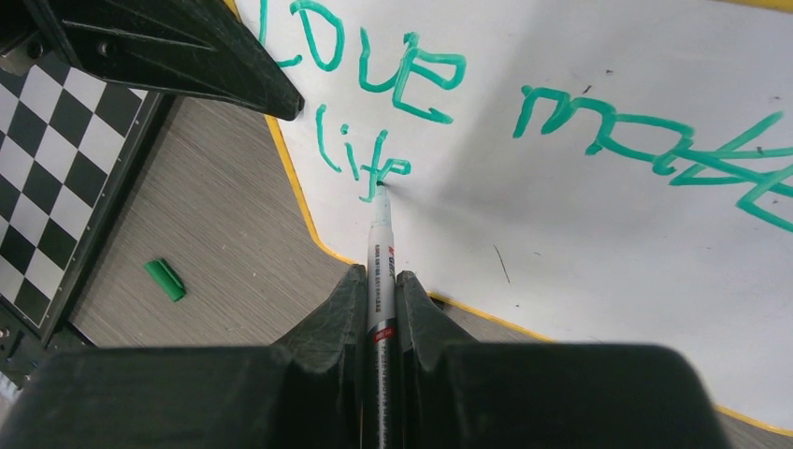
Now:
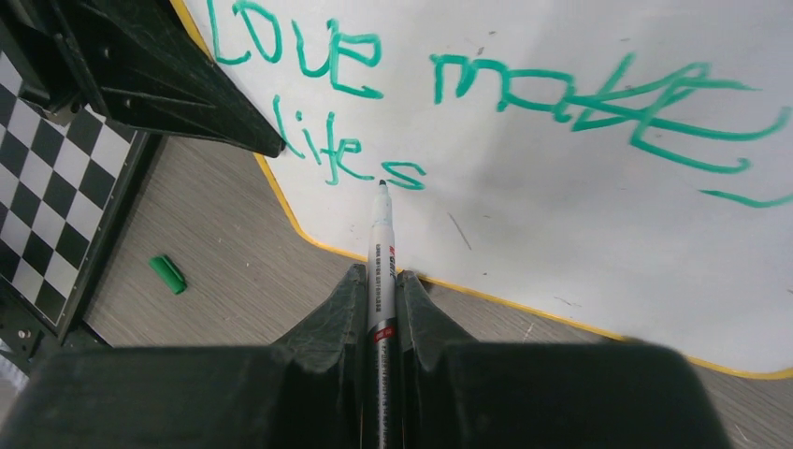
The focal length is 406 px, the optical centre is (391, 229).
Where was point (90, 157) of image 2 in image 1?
[77, 149]
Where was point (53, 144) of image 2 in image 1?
[34, 132]
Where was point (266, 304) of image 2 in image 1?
[271, 316]
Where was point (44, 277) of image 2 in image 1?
[25, 275]
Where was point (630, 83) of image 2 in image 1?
[763, 145]
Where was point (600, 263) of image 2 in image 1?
[656, 307]
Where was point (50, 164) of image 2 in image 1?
[31, 153]
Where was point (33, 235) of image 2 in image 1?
[11, 229]
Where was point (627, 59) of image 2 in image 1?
[770, 119]
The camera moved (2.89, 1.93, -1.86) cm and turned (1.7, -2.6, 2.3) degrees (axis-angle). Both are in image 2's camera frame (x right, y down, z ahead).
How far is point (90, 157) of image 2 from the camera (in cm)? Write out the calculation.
In image 1: (77, 149)
Lens distortion: small
Corrected for the turn = (77, 149) rotated by (-1.7, 2.6, -2.3) degrees = (104, 176)
Shift in y = 176 - 157 = 19 px
Pixels from centre = 176 - 229 = -53 px
Depth = (focal length * move down - pixels from centre * move ahead) / shift = (406 * 1.93 - (-53) * (-1.86)) / 19 = (783.58 - 98.58) / 19 = 685 / 19 = 36.1 cm
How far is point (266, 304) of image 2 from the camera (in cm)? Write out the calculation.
In image 1: (271, 316)
Lens distortion: small
Corrected for the turn = (271, 316) rotated by (-1.7, 2.6, -2.3) degrees = (294, 332)
Shift in x = 294 - 266 = 28 px
Pixels from centre = 294 - 391 = -97 px
Depth = (focal length * move right - pixels from centre * move ahead) / shift = (406 * 2.89 - (-97) * (-1.86)) / 28 = (1173.34 - 180.42) / 28 = 992.92 / 28 = 35.5 cm
